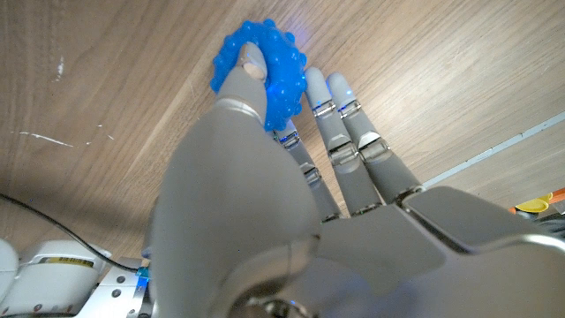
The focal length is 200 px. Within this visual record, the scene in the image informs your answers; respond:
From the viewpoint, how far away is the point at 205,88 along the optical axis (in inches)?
7.02
